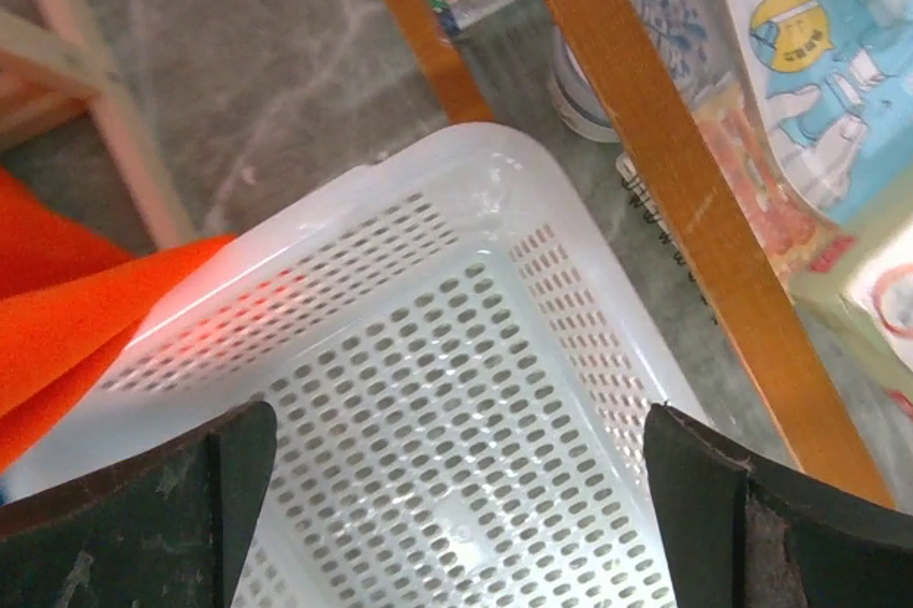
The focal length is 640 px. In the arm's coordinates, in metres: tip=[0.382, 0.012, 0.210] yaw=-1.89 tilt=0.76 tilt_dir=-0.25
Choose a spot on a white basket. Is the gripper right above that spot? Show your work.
White basket: pixel (422, 309)
Going straight down, the gripper lands at: (499, 331)
Error right in the image ≈ -0.043 m
Error up in the image ≈ 0.012 m
Image right, in the arm's axes = (cos(yaw), sin(yaw)) = (cos(-1.89), sin(-1.89)) = (-0.314, -0.949)
Image up, in the arm's axes = (-sin(yaw), cos(yaw)) = (0.949, -0.314)
Move = error right × image right + error up × image up = -0.043 × (-0.314, -0.949) + 0.012 × (0.949, -0.314) = (0.025, 0.037) m
Target = tip + move = (0.382, 0.012) + (0.025, 0.037) = (0.407, 0.049) m
Length of the move = √(0.025² + 0.037²) = 0.045 m
Lined up (within 0.02 m)? 0.045 ≥ 0.02, so no
